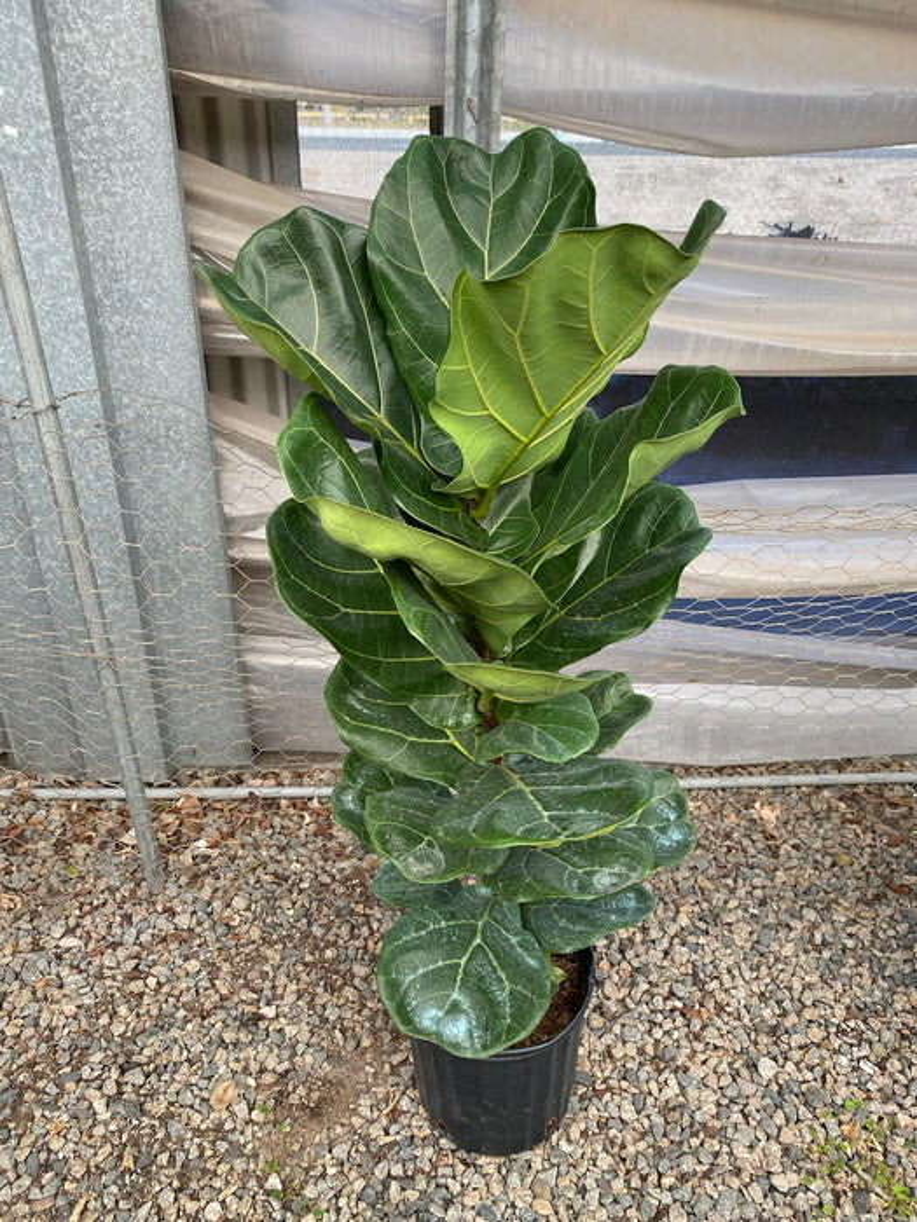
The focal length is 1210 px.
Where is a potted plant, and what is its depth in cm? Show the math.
Pixel: (484, 583)
Edge pixels: (463, 144), (512, 1142)
Apparent size = sqrt((512 - 463)^2 + (1142 - 144)^2) = 999 px
True size ≈ 117.7 cm
Depth = focal length * true size / apparent size = 1210 * 117.7 / 999 = 142.6 cm
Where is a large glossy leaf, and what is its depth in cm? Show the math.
Pixel: (545, 348)
Edge pixels: (451, 491), (706, 205)
Apparent size = sqrt((706 - 451)^2 + (491 - 205)^2) = 383 px
True size ≈ 35.8 cm
Depth = focal length * true size / apparent size = 1210 * 35.8 / 383 = 113.1 cm
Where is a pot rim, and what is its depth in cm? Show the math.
Pixel: (533, 1046)
Edge pixels: (458, 1060), (594, 990)
Apparent size = sqrt((594 - 458)^2 + (1060 - 990)^2) = 153 px
True size ≈ 23.4 cm
Depth = focal length * true size / apparent size = 1210 * 23.4 / 153 = 185.1 cm
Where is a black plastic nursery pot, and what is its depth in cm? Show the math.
Pixel: (502, 1088)
Edge pixels: (434, 1121), (579, 1048)
Apparent size = sqrt((579 - 434)^2 + (1121 - 1048)^2) = 162 px
True size ≈ 26.2 cm
Depth = focal length * true size / apparent size = 1210 * 26.2 / 162 = 195.7 cm
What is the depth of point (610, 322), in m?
1.112
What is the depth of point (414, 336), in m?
1.370
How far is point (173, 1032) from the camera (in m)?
2.229
